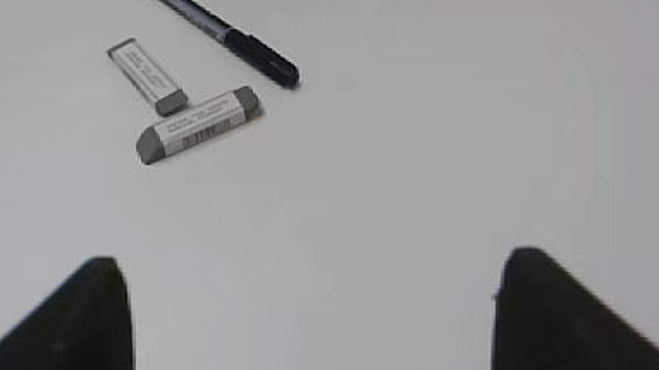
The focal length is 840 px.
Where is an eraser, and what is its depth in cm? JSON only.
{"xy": [210, 119], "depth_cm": 42.1}
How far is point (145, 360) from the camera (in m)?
0.36
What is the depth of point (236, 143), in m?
0.42
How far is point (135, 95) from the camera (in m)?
0.45
